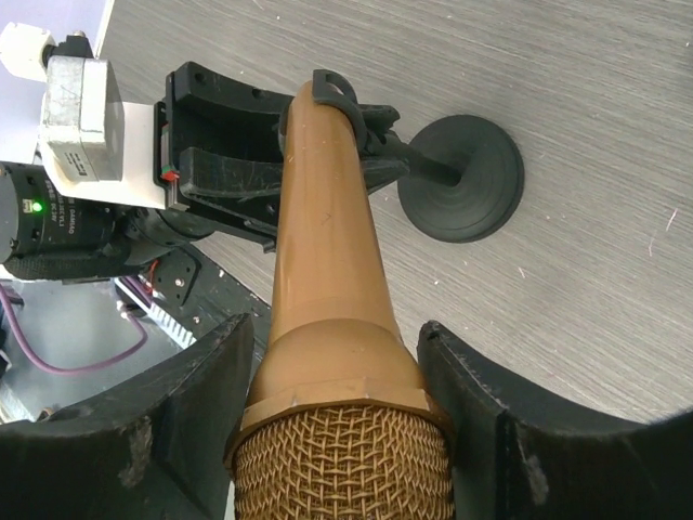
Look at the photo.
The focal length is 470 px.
distant one of the spot at pixel [434, 34], the golden-brown microphone at [327, 249]:
the spot at pixel [434, 34]
the spot at pixel [180, 287] camera range:
59.9 cm
the spot at pixel [475, 404] or the spot at pixel [584, 121] in front:
the spot at pixel [475, 404]
the spot at pixel [116, 414] observed depth:
6.9 cm
larger camera distance the spot at pixel [35, 160] or the spot at pixel [512, 234]:
the spot at pixel [35, 160]
3D dist the golden-brown microphone at [327, 249] to the spot at pixel [434, 34]:
36.7 cm
